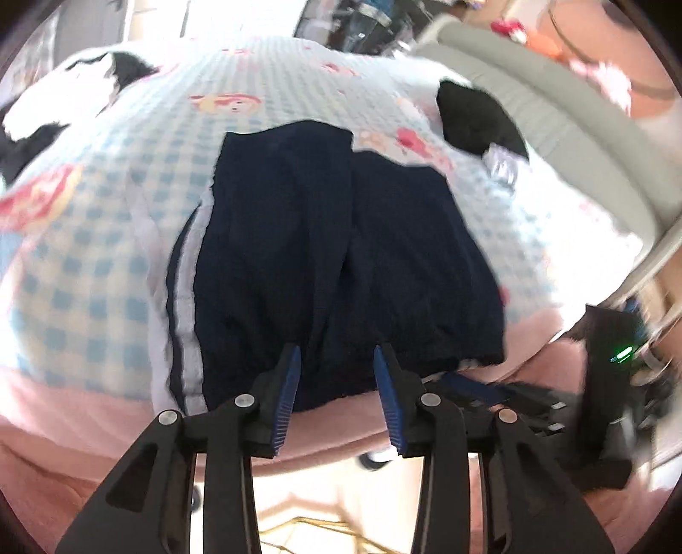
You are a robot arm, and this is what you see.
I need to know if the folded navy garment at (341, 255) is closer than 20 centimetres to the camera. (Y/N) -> Y.
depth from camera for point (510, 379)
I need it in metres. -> 0.200 metres.
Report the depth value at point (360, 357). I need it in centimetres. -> 14.4 centimetres.
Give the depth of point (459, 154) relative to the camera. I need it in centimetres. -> 44.9 centimetres.
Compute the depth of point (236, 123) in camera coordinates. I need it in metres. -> 0.255 metres.
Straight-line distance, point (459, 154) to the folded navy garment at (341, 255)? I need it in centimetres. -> 45.1 centimetres.
